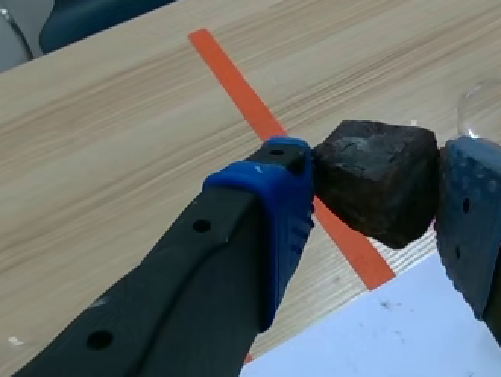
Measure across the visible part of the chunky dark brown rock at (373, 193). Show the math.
Physical size ≈ 2.7 cm
Opposite edges: (371, 235), (379, 123)
Size in the image = √((379 - 371)² + (235 - 123)²) = 112 px
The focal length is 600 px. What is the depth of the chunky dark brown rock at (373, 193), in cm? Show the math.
Depth = focal length × physical size / size in the image = 600 × 2.7 / 112 = 14.5 cm
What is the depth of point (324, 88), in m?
0.50
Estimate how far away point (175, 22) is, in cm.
58.5
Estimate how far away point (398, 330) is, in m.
0.35
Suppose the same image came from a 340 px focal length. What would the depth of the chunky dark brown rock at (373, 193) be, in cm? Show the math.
Depth = focal length × physical size / size in the image = 340 × 2.7 / 112 = 8.2 cm
